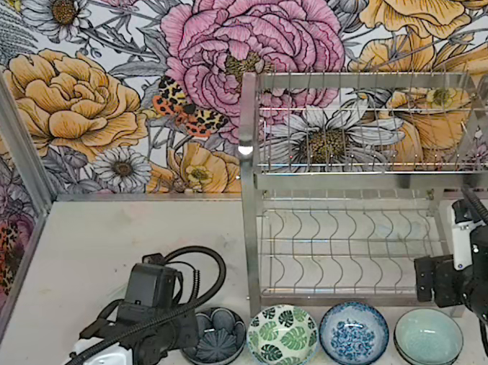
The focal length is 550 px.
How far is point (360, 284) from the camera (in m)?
1.037
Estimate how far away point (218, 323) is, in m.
0.967
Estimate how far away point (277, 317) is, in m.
0.965
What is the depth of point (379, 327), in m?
0.952
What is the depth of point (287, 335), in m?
0.973
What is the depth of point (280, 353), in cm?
95.1
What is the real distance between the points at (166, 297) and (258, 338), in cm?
27.3
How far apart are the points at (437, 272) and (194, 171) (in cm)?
65.5
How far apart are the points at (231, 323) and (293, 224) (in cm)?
27.6
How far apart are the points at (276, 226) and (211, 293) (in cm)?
46.0
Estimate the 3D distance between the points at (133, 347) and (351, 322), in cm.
46.1
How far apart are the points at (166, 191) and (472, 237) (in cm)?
79.5
